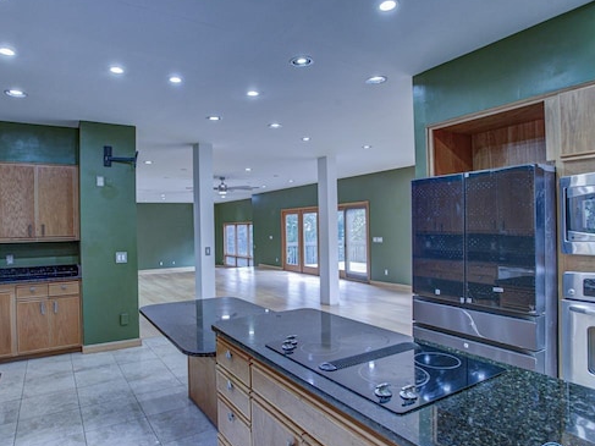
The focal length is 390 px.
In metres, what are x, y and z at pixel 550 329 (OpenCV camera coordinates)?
(1.45, 0.61, 2.39)

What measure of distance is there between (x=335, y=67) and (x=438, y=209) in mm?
1355

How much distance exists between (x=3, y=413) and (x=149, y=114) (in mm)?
3043

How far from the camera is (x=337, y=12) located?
2311 mm

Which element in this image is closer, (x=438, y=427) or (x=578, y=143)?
(x=438, y=427)

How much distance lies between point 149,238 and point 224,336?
12.9 m

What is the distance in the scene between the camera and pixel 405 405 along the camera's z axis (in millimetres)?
1148

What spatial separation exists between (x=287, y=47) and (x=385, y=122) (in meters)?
2.40

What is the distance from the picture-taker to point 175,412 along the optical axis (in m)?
3.03

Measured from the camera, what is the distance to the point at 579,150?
92.5 inches

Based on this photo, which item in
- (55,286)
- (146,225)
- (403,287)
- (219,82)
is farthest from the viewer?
(146,225)

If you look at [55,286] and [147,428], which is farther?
[55,286]

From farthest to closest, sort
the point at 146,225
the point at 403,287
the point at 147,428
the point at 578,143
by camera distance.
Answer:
1. the point at 146,225
2. the point at 403,287
3. the point at 147,428
4. the point at 578,143

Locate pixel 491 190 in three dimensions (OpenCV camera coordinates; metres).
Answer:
(1.18, -0.20, 2.51)

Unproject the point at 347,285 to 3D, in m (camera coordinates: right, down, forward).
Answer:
(1.16, 1.48, 9.41)

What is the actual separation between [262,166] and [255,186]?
3.48 metres

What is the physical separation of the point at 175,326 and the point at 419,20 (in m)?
2.50

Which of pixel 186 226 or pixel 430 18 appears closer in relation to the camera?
pixel 430 18

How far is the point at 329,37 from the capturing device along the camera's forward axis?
2.62m

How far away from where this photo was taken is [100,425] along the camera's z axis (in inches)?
110

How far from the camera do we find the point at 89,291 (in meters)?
4.38

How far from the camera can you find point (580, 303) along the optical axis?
2.29 metres

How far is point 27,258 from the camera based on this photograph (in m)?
4.50
